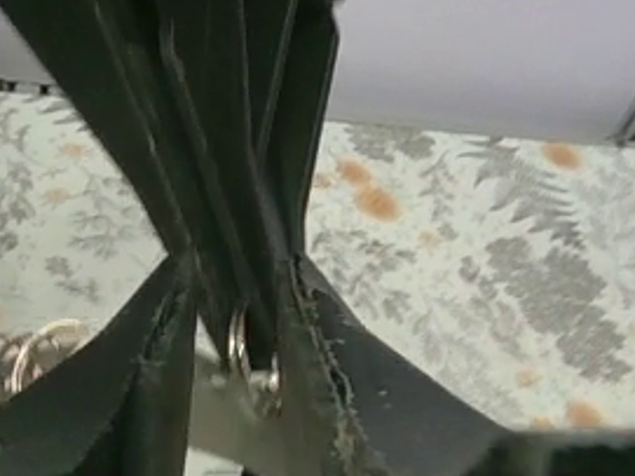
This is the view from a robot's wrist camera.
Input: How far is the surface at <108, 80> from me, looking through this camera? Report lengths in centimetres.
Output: About 15.7 cm from the camera.
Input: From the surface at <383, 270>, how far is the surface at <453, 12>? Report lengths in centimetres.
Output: Approximately 29.8 cm.
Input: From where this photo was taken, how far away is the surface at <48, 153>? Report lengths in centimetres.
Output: It's 72.5 cm away.
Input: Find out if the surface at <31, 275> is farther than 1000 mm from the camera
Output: no
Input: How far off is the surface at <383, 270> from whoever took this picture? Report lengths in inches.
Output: The depth is 29.1 in.
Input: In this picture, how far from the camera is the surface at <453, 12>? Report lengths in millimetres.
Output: The surface at <453, 12> sits about 890 mm away.
